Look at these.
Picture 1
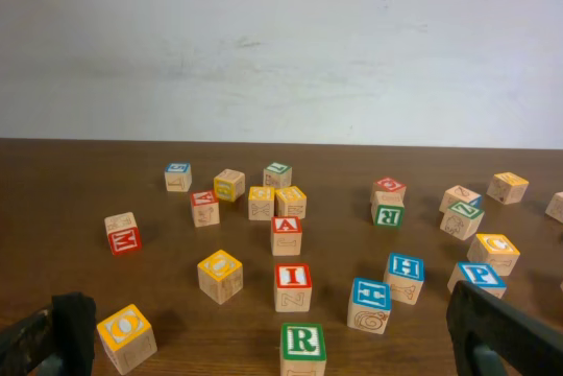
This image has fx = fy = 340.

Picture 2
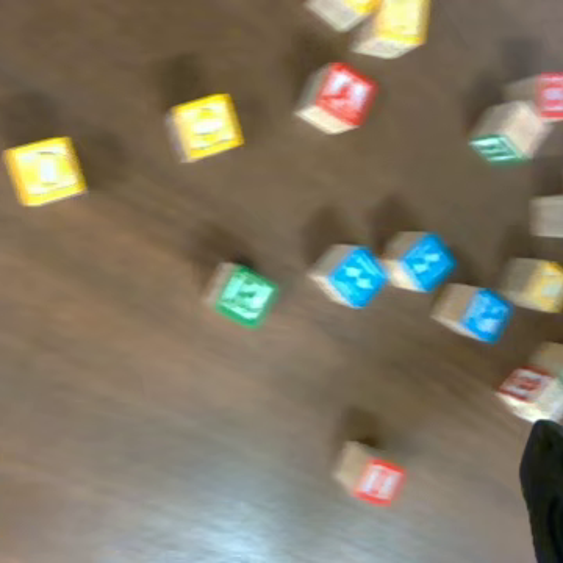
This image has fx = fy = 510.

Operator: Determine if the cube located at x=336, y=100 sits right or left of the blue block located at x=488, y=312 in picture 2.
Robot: left
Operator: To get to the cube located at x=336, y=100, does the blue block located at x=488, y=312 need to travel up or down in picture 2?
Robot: up
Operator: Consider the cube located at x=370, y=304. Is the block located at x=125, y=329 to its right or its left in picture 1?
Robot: left
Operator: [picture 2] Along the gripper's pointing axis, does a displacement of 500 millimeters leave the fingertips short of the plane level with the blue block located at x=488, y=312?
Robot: no
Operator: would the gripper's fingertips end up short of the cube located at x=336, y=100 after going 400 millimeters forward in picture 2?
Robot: no
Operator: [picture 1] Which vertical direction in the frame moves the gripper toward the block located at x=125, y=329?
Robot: down
